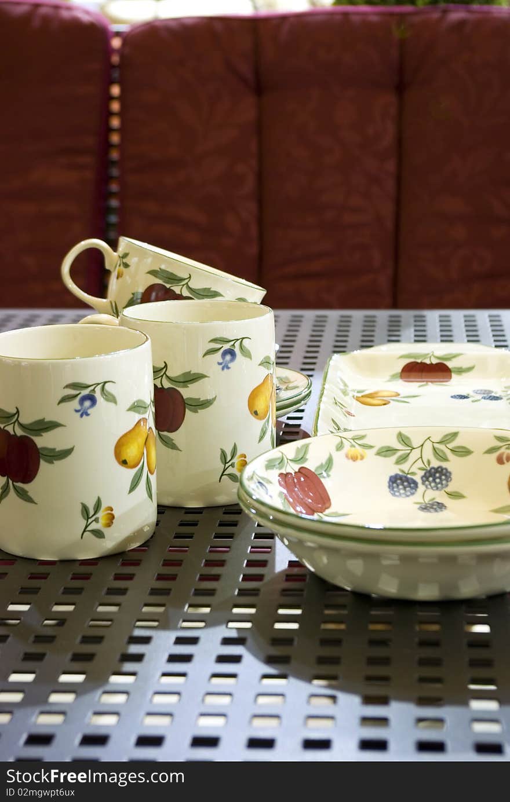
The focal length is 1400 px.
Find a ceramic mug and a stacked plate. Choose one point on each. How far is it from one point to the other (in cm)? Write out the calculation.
Ceramic mug: at (207, 394), depth ≈ 69.1 cm
Stacked plate: at (291, 391), depth ≈ 82.0 cm
Gap in the image plane ≈ 4.5 cm
Depth gap = 82.0 - 69.1 = 12.9 cm
Straight-line distance = √(gap in the image plane² + depth gap²) = √(4.5² + 12.9²) = 13.7 cm
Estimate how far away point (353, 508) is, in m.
0.654
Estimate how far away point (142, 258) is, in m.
0.808
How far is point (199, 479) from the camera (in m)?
0.698
